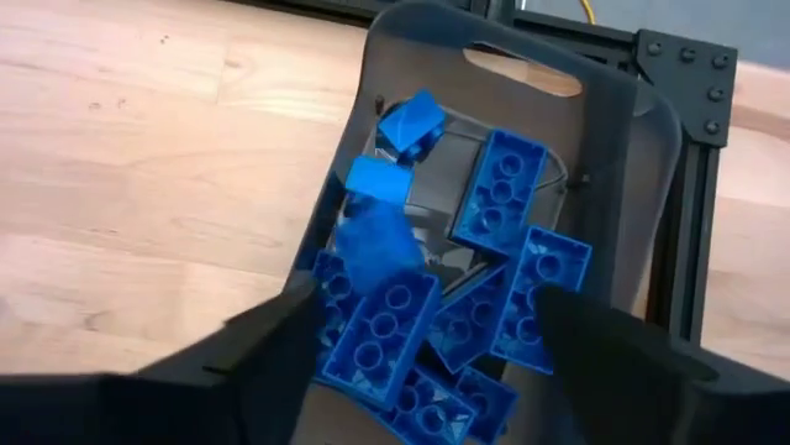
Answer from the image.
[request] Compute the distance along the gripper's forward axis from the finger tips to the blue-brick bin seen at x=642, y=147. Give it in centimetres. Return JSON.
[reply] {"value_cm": 10.9}
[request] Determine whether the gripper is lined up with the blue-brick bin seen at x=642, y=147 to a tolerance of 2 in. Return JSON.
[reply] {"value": false}
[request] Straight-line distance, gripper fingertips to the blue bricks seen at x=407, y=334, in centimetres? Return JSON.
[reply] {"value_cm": 7.6}
